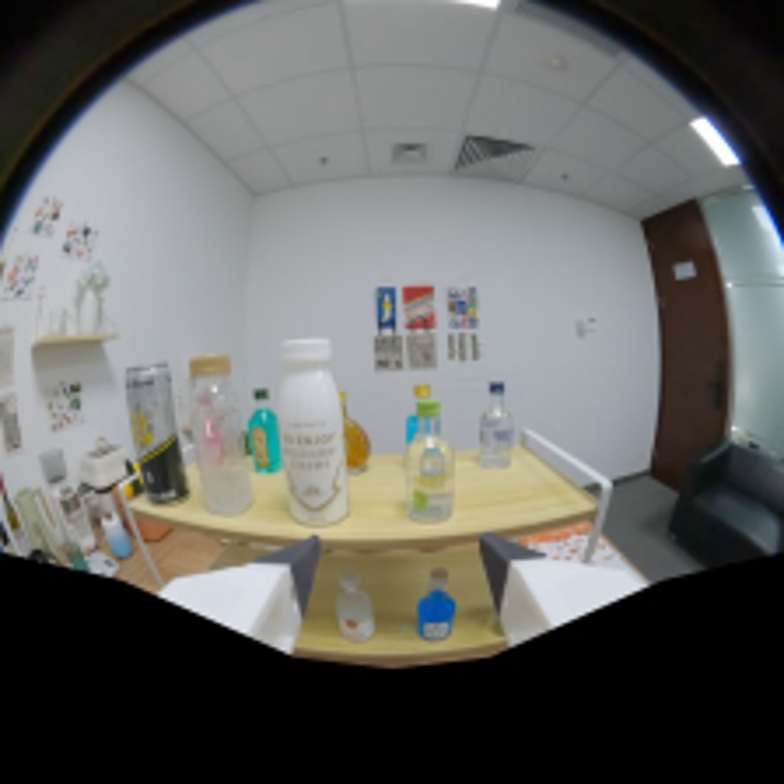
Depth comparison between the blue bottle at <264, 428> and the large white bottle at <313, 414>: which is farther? the blue bottle
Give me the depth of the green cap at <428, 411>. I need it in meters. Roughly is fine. roughly 0.23 metres
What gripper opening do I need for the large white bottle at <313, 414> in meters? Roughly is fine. roughly 0.05 metres
